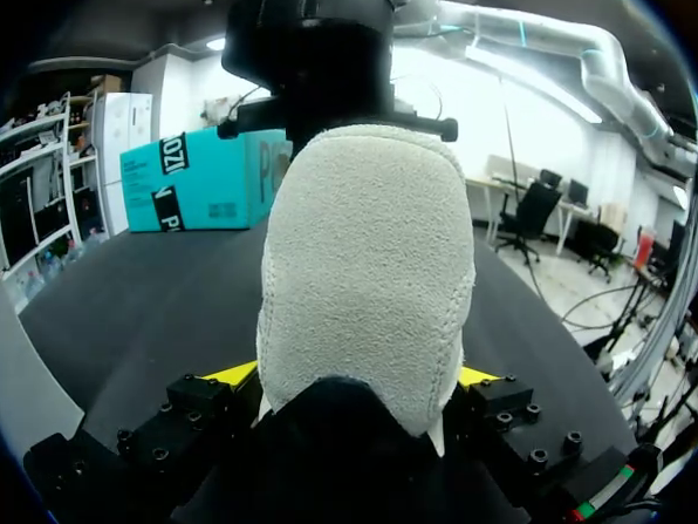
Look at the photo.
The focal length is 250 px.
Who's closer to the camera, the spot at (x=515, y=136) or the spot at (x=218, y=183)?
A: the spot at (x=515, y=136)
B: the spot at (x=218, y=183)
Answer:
B
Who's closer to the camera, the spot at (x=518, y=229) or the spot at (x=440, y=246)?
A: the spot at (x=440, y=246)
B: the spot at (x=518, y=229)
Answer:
A
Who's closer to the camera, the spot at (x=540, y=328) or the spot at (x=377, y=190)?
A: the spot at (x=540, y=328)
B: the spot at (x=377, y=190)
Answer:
B
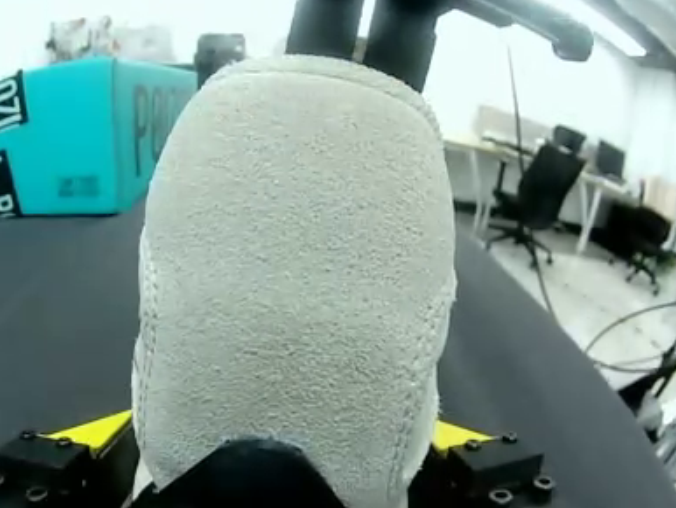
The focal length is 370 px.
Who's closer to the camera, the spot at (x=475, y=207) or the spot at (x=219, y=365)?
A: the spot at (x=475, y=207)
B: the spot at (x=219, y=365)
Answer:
B
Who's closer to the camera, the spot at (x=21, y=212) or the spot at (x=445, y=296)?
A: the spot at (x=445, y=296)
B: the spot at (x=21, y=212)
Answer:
A
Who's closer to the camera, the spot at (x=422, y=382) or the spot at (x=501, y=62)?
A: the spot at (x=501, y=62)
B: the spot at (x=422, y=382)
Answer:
B
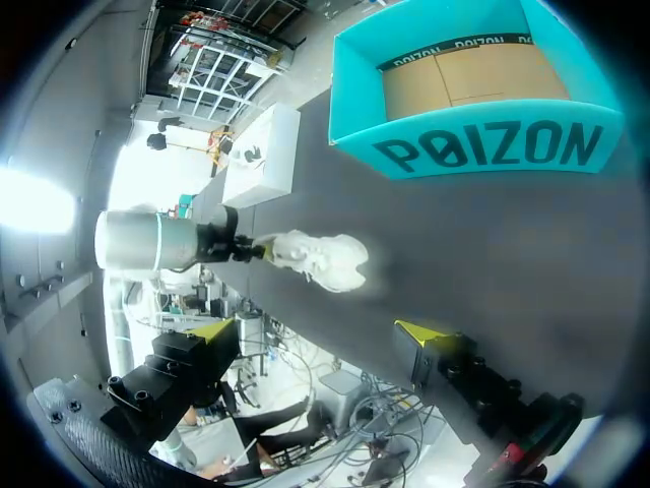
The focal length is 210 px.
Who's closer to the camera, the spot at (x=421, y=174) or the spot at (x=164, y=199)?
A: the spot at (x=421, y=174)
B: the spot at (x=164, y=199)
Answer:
A
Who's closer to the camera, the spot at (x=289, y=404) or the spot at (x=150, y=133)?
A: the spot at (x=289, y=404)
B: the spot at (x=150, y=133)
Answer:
A
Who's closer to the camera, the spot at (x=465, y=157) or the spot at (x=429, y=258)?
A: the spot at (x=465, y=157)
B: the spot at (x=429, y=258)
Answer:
A
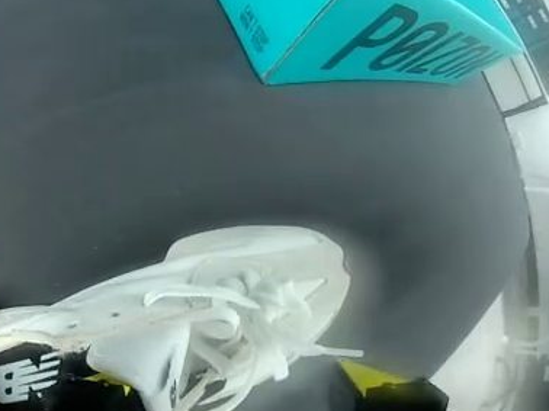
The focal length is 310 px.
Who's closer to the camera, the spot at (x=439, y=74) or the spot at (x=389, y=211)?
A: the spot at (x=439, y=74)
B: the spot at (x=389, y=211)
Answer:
B
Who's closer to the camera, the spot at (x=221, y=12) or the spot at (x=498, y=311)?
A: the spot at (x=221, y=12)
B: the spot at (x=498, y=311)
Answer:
A
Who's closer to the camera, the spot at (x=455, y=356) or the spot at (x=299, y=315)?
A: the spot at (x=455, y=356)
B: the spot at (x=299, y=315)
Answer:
B
